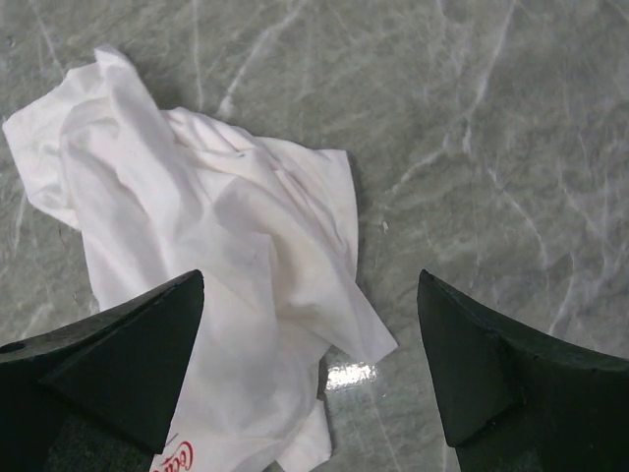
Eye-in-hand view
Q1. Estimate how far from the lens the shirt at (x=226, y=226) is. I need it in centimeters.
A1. 29.3 centimetres

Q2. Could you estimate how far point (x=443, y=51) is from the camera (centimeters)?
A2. 30.6 centimetres

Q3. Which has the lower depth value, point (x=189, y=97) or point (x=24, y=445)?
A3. point (x=24, y=445)

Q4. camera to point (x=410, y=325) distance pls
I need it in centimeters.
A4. 31.2 centimetres

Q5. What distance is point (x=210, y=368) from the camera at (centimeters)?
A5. 30.5 centimetres

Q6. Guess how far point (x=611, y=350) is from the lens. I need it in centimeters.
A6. 27.1 centimetres

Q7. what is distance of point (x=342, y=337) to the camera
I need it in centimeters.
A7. 30.1 centimetres

